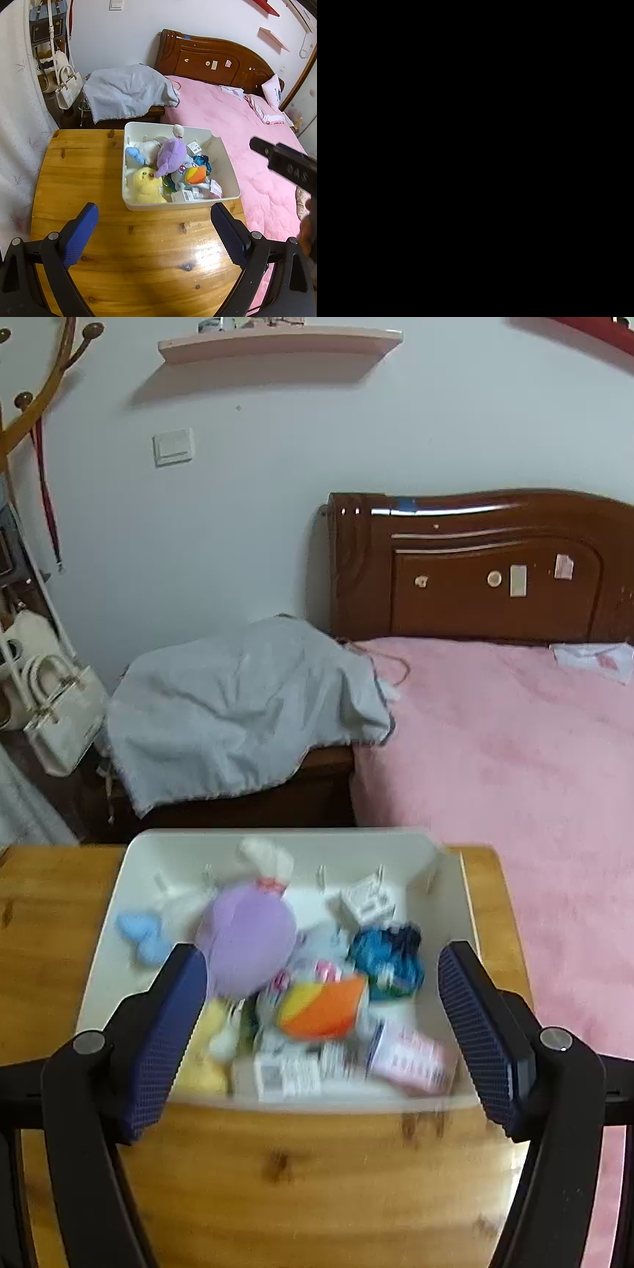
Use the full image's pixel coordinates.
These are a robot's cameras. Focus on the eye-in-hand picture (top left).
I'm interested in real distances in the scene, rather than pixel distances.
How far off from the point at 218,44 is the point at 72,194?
117.9 centimetres

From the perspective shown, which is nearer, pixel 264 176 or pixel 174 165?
pixel 174 165

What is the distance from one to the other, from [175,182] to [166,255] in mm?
178

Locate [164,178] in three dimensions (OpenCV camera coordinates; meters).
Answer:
(0.016, 0.050, 0.377)

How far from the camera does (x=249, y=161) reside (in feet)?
1.960

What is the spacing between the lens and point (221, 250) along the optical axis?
306 mm

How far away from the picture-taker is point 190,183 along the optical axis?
1.171 feet

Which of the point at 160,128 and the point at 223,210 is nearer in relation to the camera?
the point at 223,210

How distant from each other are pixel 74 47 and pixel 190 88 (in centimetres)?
77.0

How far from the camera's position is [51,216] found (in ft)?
0.930

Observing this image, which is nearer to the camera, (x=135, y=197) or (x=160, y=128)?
(x=135, y=197)

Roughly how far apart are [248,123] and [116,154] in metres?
0.785

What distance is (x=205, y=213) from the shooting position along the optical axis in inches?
14.18

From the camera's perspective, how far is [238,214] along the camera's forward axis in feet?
1.218

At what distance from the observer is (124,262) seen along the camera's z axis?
265 mm

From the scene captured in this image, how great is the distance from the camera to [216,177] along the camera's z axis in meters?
0.409

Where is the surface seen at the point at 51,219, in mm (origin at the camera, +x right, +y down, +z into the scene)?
(-264, 151, 278)

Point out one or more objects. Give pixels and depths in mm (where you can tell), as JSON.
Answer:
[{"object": "pink cover", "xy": [238, 127], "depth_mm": 724}, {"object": "purple plush", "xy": [172, 154]}, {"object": "yellow plush", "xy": [146, 187], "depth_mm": 333}, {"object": "blue plush", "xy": [135, 155], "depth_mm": 364}, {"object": "wooden table", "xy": [94, 175], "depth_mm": 369}, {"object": "white bin", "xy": [229, 168], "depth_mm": 373}]
